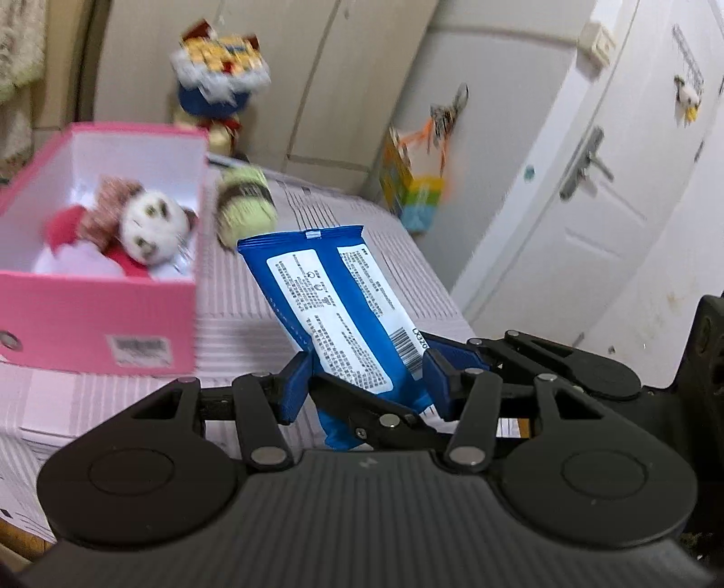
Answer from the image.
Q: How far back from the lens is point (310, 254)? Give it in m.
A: 0.188 m
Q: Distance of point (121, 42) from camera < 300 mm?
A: nope
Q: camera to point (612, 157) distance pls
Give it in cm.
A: 72.3 cm
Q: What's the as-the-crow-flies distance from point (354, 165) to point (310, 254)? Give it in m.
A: 1.163 m
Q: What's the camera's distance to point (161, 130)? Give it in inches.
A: 13.5 in
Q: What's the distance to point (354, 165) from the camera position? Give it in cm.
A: 127.0 cm
